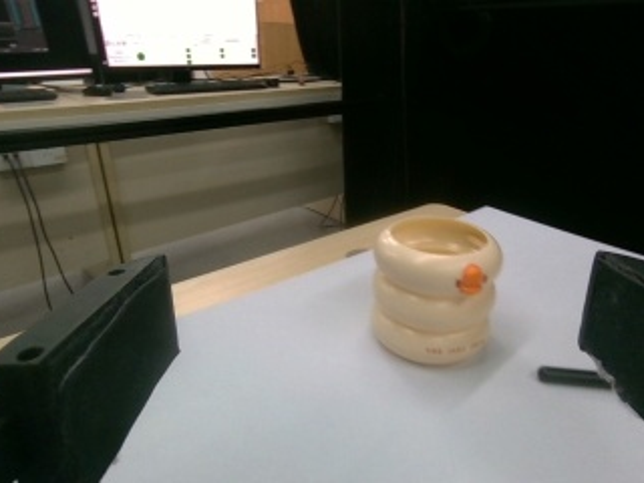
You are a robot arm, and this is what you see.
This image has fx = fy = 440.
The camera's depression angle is 26 deg.
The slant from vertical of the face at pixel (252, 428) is 90 deg.
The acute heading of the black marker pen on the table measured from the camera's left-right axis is 11 deg.
